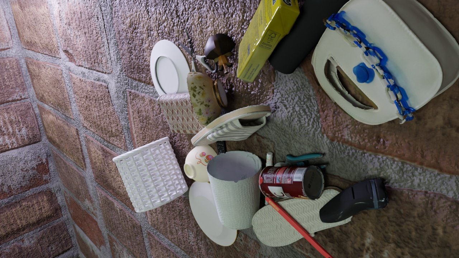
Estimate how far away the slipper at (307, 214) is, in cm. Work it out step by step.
Edges: (251, 225), (339, 192)
Physical size across the line of sight: about 21.1 cm
Size in pixels = sqrt((339 - 251)^2 + (225 - 192)^2) = 94 px
Focal length: about 330 px
Depth = focal length * physical size / size in pixels = 330 * 21.1 / 94 = 74.1 cm
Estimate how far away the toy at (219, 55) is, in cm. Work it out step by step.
Edges: (225, 34), (225, 74)
Physical size across the line of sight: about 9.3 cm
Size in pixels = 74 - 34 = 40 px
Depth = focal length * physical size / size in pixels = 330 * 9.3 / 40 = 76.7 cm
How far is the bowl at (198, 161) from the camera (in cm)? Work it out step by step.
Edges: (206, 145), (195, 181)
Physical size across the line of sight: about 11.0 cm
Size in pixels = sqrt((206 - 195)^2 + (181 - 145)^2) = 38 px
Depth = focal length * physical size / size in pixels = 330 * 11.0 / 38 = 95.5 cm
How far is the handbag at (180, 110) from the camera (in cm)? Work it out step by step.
Edges: (171, 93), (189, 133)
Physical size across the line of sight: about 12.6 cm
Size in pixels = sqrt((189 - 171)^2 + (133 - 93)^2) = 44 px
Depth = focal length * physical size / size in pixels = 330 * 12.6 / 44 = 94.5 cm
